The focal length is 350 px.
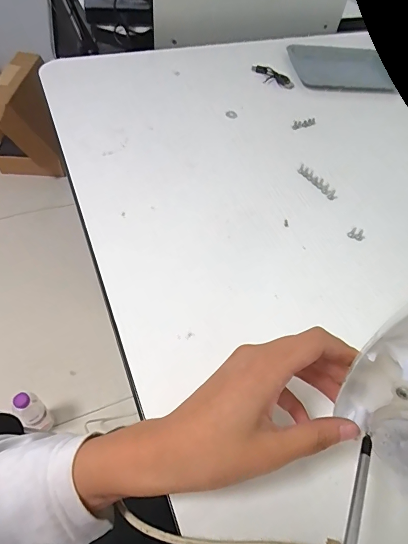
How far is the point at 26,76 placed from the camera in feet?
3.959

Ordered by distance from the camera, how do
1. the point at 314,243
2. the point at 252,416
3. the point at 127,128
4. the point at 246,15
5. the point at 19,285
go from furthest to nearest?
the point at 19,285, the point at 246,15, the point at 127,128, the point at 314,243, the point at 252,416

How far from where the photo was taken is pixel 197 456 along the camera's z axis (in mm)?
188

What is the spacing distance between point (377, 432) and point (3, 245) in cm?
145.6

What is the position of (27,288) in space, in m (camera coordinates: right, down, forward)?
(-0.764, 0.072, 1.533)

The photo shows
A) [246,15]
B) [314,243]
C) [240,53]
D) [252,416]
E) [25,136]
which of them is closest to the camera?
[252,416]

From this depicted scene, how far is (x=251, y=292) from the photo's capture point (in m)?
0.342

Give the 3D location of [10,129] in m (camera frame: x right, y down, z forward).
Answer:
(-0.677, -0.499, 1.237)

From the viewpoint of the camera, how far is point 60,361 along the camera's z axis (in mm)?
1733

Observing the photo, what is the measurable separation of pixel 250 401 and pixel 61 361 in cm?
174.8

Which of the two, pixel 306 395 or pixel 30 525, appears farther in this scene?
pixel 306 395

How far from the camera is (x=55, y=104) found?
1.460ft

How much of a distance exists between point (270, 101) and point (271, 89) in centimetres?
3.5

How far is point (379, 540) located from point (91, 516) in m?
0.178

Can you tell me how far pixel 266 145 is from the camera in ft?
1.456

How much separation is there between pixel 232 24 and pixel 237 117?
30.2cm

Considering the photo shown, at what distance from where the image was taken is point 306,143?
0.453 metres

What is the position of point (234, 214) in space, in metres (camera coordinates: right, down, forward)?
(0.031, -0.060, 0.368)

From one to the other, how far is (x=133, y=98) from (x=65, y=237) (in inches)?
43.79

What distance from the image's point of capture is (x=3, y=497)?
0.688ft

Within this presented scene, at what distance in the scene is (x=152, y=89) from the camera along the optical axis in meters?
0.496

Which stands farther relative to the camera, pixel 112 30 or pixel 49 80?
pixel 112 30

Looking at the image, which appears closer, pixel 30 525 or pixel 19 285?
pixel 30 525
